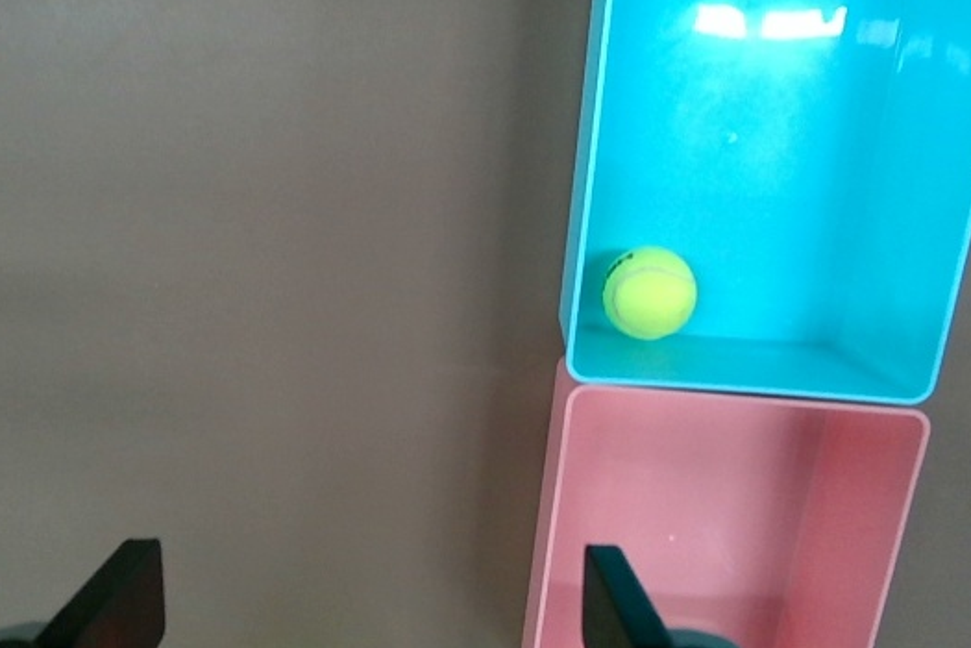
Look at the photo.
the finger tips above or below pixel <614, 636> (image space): above
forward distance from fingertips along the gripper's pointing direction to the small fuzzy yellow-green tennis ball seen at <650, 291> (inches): 13
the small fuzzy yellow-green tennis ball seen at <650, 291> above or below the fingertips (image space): above
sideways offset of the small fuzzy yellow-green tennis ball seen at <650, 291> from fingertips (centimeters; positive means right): +17
